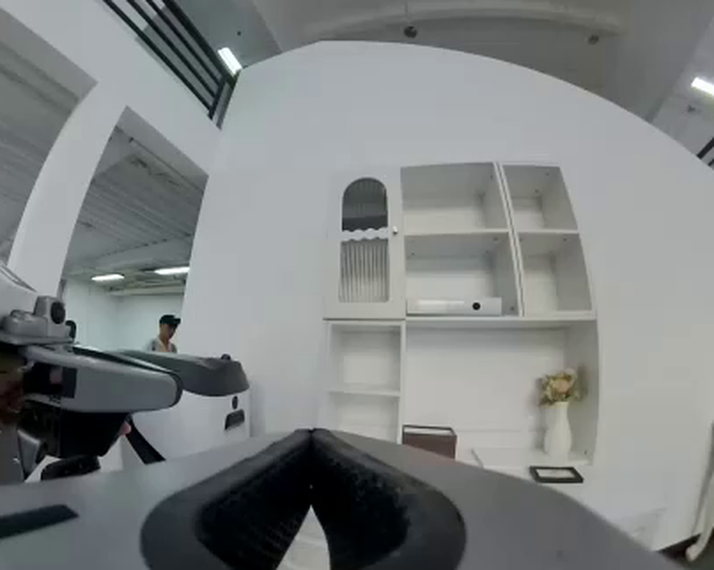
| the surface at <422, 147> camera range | 134.6 cm |
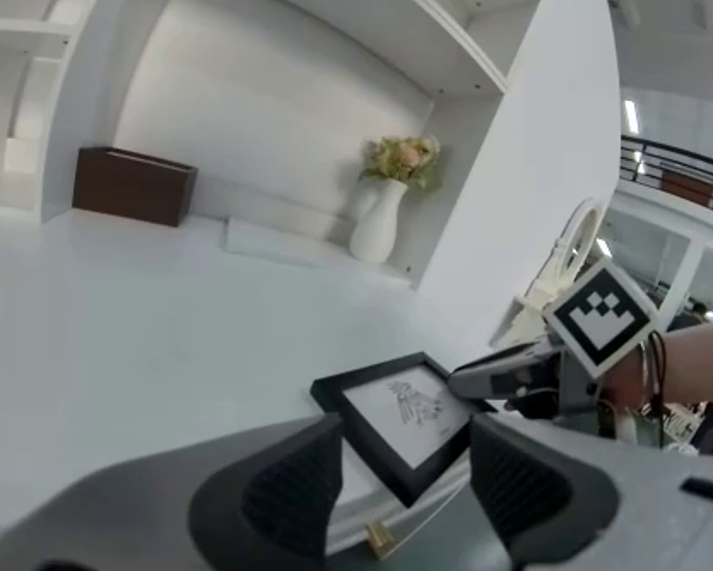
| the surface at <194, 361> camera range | 19.2 cm |
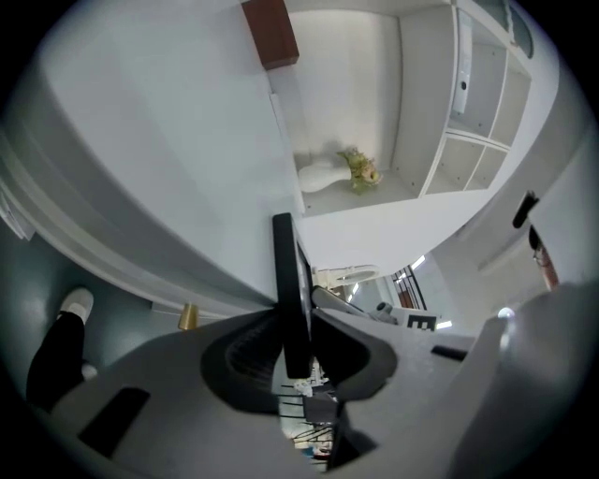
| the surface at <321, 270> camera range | 161.2 cm |
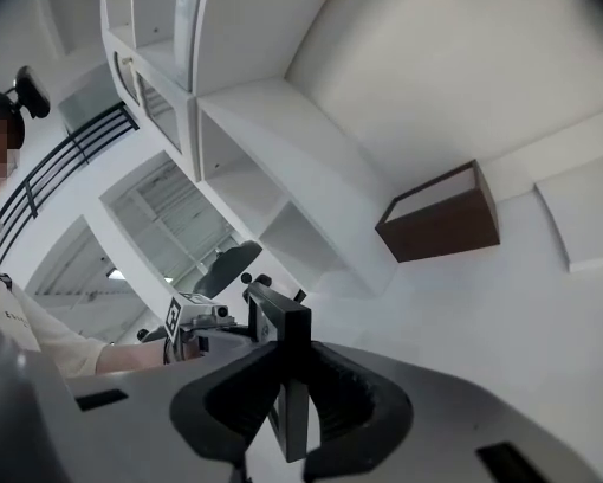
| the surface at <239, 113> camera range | 27.4 cm |
